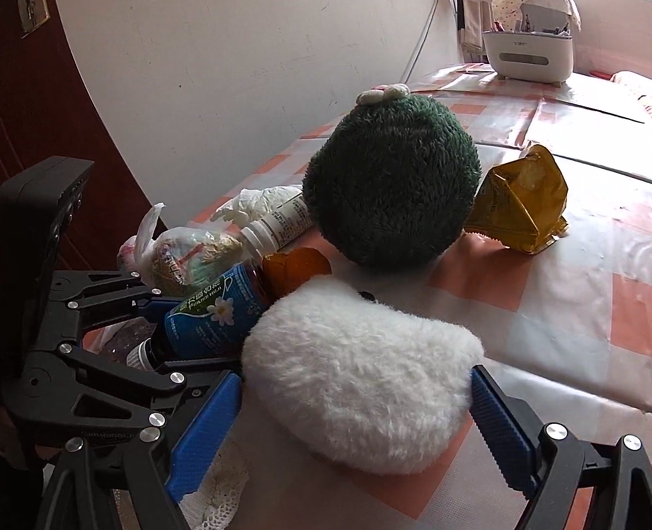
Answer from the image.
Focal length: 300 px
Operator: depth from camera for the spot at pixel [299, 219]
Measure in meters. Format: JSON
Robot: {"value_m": 0.235}
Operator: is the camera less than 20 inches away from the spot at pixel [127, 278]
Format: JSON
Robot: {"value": true}
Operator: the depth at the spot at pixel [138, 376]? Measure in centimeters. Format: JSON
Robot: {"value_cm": 11.0}
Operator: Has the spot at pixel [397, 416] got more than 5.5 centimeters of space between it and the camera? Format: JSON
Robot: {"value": true}
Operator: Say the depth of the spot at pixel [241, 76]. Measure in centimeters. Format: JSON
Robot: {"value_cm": 53.9}
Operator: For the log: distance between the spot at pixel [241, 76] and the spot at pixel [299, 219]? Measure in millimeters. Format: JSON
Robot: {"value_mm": 504}
